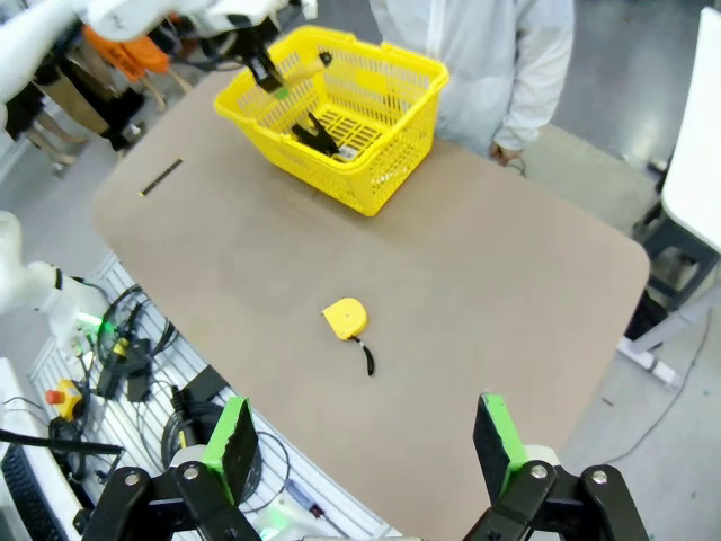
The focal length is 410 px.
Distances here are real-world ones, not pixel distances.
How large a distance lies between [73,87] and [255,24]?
2347 millimetres

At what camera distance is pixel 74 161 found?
2.622 meters

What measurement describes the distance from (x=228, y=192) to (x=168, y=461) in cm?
58.2

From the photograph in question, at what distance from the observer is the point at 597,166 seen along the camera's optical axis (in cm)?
174.6

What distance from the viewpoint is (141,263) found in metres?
0.792

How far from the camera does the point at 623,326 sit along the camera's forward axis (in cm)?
54.9

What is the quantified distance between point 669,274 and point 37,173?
4.543 meters

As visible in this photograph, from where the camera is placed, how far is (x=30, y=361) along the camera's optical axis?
186.0cm

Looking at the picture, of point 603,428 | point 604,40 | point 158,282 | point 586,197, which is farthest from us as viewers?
point 604,40

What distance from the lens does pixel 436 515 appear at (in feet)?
1.642

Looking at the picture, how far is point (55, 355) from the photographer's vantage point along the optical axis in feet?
3.050

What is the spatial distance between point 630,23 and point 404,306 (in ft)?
10.331

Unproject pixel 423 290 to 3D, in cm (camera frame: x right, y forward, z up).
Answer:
(9.9, 64.2, -1.6)

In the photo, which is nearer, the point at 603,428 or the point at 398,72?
the point at 398,72

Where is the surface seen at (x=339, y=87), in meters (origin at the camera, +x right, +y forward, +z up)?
(-0.042, 0.776, 0.395)

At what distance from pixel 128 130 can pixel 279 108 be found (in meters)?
2.346

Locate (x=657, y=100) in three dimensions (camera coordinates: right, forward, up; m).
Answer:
(1.790, 1.825, 1.079)

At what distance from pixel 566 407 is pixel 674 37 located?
325.9 cm

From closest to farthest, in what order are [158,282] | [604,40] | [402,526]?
[402,526]
[158,282]
[604,40]

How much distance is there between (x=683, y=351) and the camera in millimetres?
1320

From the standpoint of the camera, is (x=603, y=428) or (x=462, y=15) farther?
(x=603, y=428)

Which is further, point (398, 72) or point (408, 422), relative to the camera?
point (398, 72)

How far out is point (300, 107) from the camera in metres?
0.802
